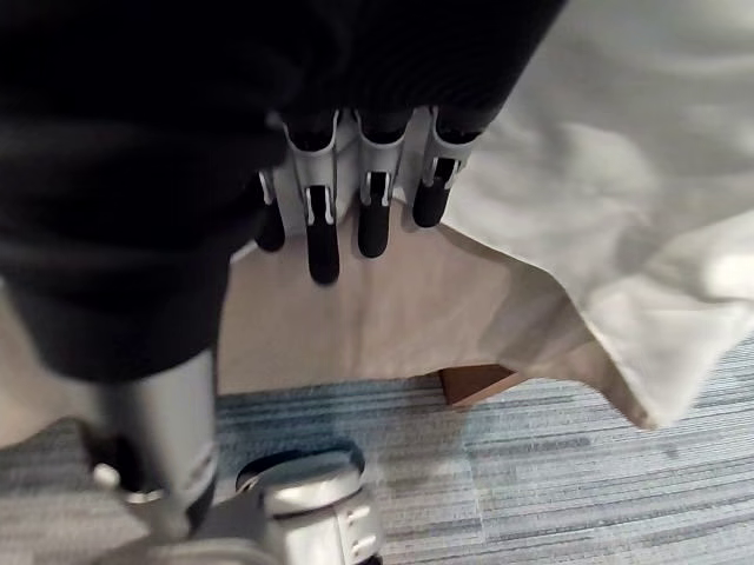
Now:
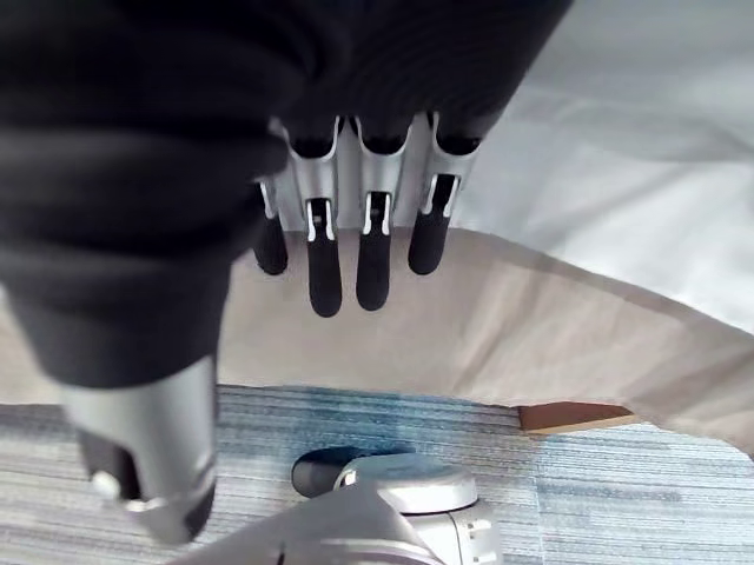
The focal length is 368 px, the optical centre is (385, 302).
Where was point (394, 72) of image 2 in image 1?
on the gripper
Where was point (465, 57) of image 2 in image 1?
on the gripper
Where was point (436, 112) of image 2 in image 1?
on the gripper
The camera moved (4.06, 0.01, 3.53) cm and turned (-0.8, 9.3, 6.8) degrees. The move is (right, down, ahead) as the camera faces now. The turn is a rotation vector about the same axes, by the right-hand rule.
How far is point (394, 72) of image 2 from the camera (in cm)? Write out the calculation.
Match in image 1: it moves with the camera, so can't triangulate
Depth by eye ≈ 6.7 cm
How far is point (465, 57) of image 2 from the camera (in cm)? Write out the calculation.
Match in image 1: it moves with the camera, so can't triangulate
Depth by eye ≈ 5.5 cm
